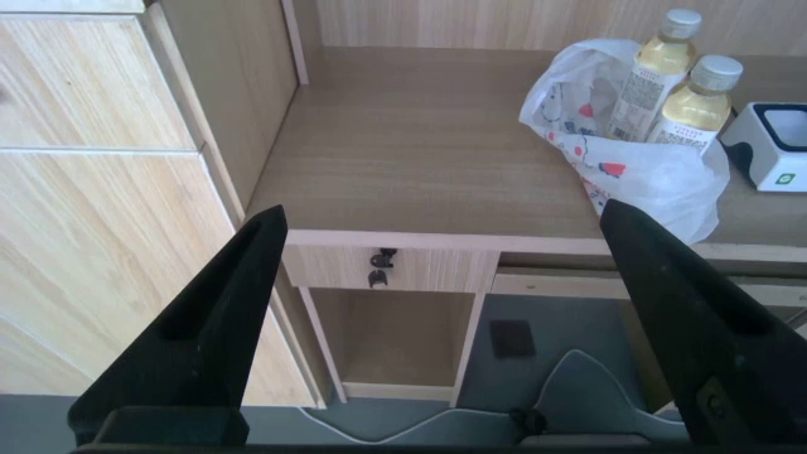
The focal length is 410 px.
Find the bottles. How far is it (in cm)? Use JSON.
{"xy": [699, 107], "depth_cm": 41.3}
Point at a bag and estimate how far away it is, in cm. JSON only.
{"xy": [632, 164], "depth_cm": 42.8}
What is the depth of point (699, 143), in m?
0.426
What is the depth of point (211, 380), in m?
0.081
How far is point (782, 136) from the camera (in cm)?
51.7
